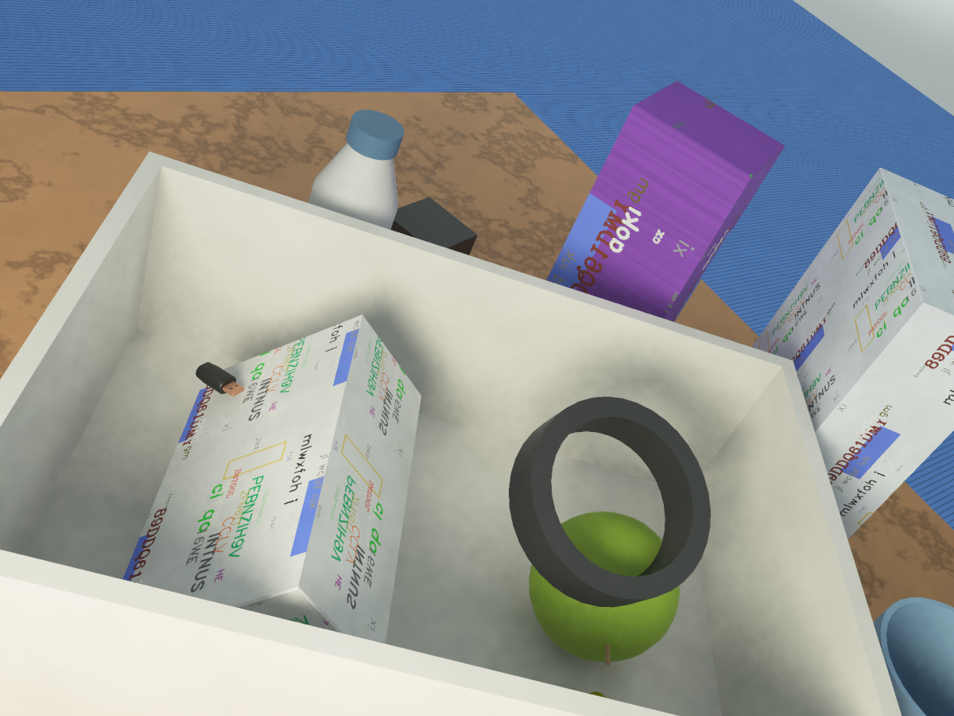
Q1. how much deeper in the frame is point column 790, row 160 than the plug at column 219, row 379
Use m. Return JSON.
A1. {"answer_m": 3.109}

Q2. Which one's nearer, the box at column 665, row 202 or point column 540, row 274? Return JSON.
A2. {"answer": "box at column 665, row 202"}

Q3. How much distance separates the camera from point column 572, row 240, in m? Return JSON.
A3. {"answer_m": 0.615}

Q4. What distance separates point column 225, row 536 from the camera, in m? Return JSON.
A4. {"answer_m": 0.392}

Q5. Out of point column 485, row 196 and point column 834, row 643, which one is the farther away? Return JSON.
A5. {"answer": "point column 485, row 196"}

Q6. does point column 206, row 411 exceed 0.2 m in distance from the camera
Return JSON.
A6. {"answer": true}

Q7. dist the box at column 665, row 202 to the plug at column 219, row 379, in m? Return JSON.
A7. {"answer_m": 0.279}

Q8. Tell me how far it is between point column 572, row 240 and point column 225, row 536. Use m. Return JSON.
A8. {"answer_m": 0.314}

